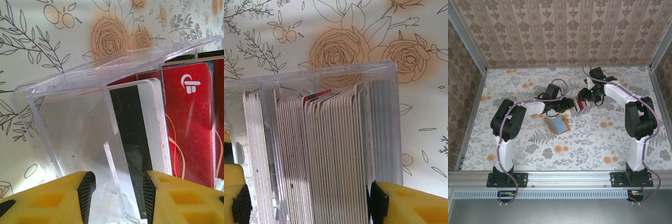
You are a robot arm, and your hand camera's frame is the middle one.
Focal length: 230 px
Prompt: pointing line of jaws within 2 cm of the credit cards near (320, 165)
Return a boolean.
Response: True

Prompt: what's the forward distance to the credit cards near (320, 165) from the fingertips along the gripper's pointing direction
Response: Around 0.8 cm.

